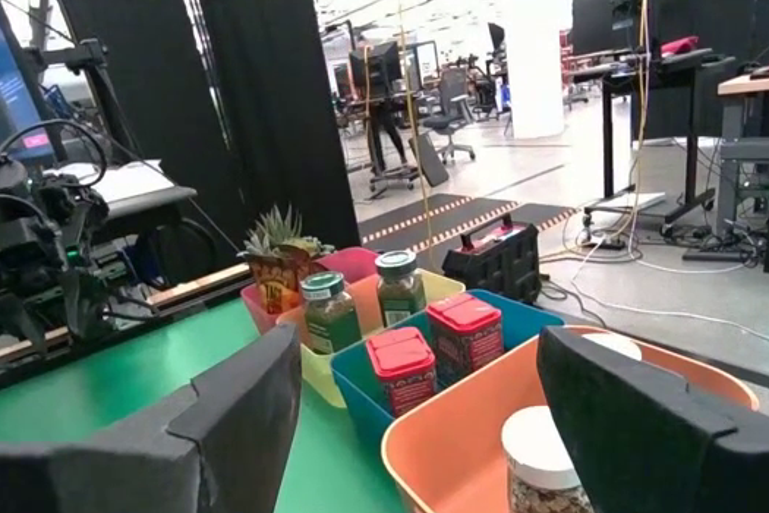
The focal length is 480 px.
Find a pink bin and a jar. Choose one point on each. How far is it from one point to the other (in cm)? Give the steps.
Pink bin: pixel (350, 261), depth: about 69.8 cm
Jar: pixel (331, 317), depth: about 47.0 cm
Gap across the image: about 5.6 cm
Depth gap = 69.8 - 47.0 = 22.8 cm
Distance = sqrt(gap across the image^2 + depth gap^2) = sqrt(5.6^2 + 22.8^2) = 23.5 cm
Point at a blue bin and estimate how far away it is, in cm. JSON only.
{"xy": [526, 320], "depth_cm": 45.6}
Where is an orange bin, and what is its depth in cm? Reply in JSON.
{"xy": [441, 443], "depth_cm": 33.0}
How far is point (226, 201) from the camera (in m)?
2.032
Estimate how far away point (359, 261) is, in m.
0.697
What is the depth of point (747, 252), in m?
2.418
